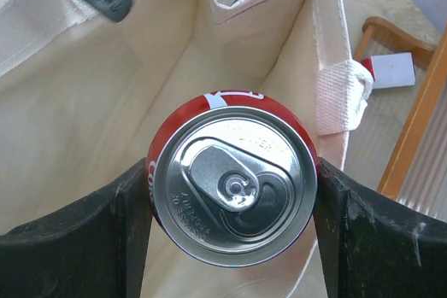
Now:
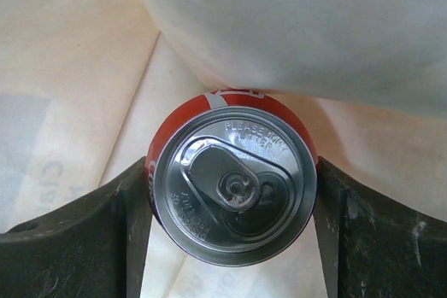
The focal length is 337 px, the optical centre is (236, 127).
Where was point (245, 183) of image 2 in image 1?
moved
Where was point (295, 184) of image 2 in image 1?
moved
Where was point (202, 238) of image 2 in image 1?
moved
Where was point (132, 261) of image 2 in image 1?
on the gripper
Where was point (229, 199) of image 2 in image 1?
moved
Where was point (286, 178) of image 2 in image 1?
moved
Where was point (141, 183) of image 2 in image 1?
on the gripper
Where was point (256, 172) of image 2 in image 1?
moved
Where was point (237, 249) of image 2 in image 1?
moved
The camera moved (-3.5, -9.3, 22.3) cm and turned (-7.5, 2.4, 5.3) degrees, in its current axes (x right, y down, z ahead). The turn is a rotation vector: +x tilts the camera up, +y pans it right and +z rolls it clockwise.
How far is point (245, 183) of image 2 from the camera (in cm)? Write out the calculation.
Match in image 1: it moved, so can't triangulate
Depth by eye ≈ 11.0 cm
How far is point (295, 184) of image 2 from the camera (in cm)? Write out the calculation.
Match in image 1: it moved, so can't triangulate
Depth by eye ≈ 11.2 cm
